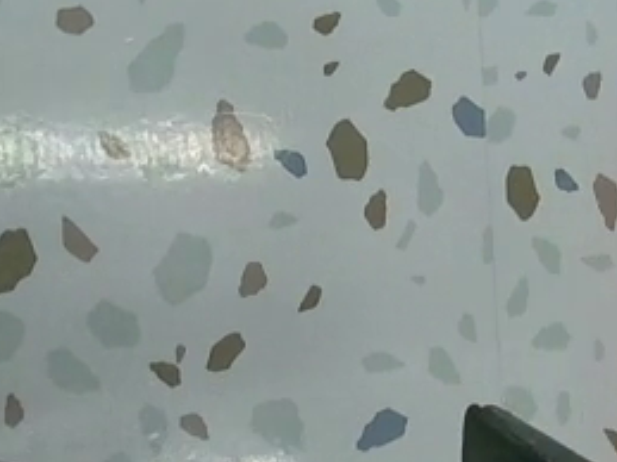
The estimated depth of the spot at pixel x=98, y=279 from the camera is 25.0 cm.
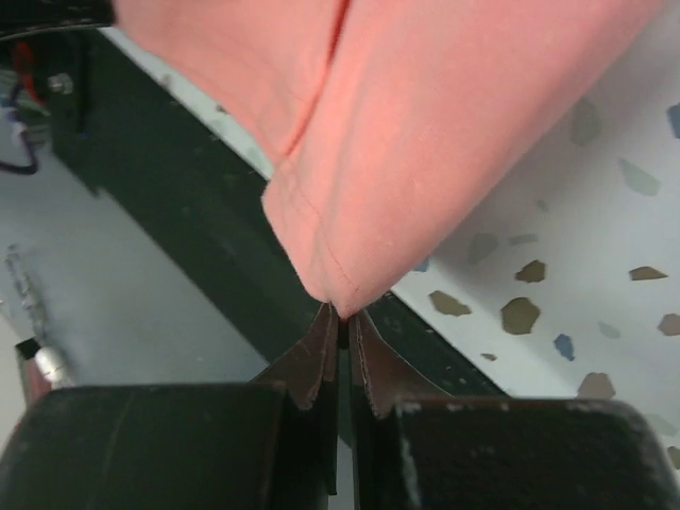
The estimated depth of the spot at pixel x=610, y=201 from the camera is 13.7 cm.
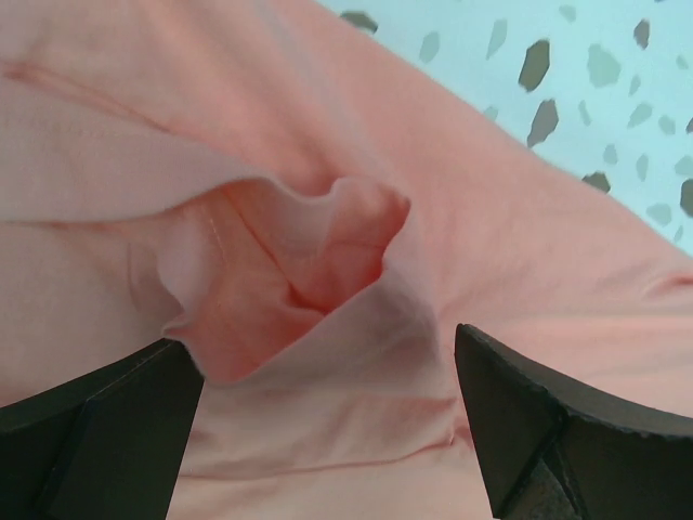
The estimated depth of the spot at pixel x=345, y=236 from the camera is 15.5 cm.
